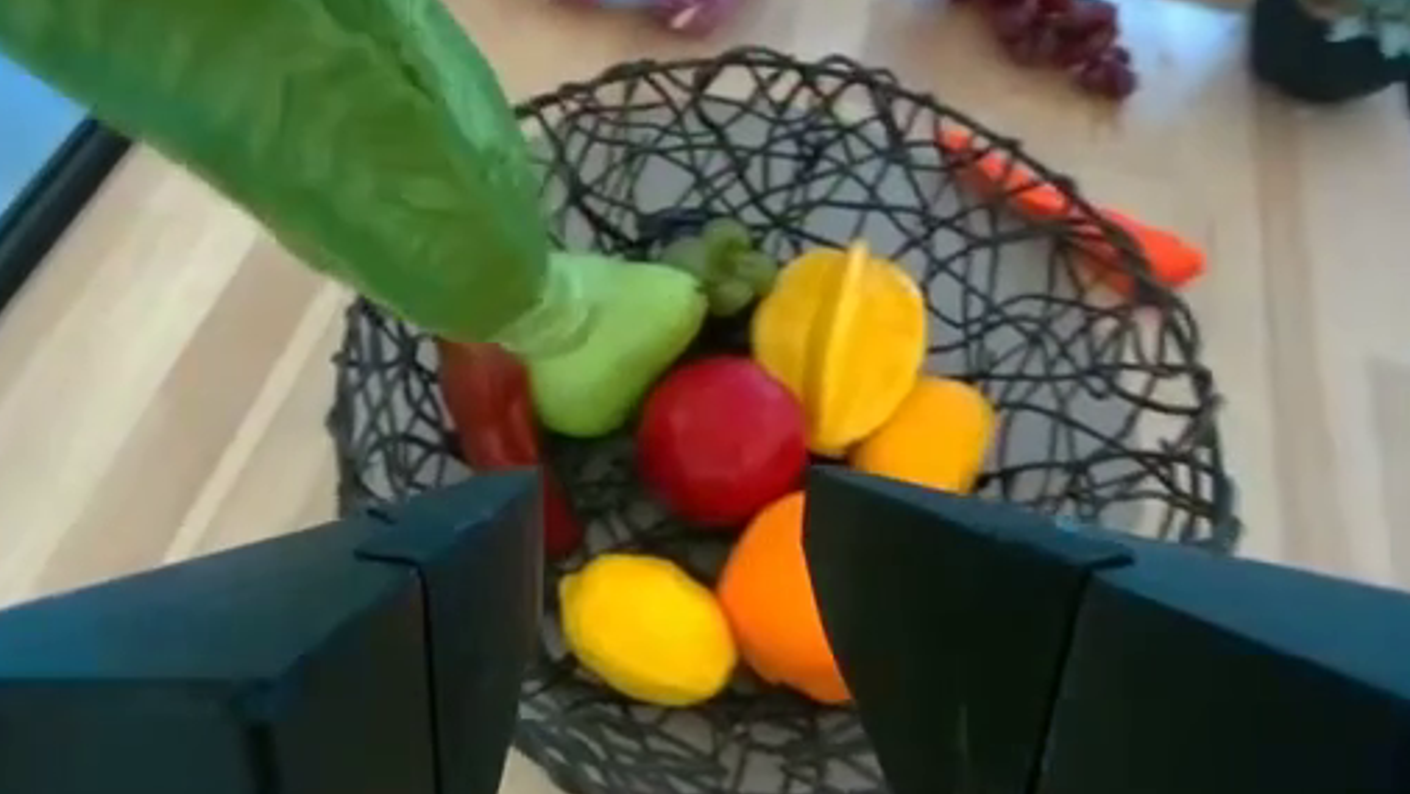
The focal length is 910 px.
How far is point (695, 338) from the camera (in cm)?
40.1
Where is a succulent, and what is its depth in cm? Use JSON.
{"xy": [1408, 4], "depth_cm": 48.0}
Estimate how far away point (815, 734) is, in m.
0.338
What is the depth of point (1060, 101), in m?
0.548
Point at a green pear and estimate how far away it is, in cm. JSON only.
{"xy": [647, 299], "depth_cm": 36.6}
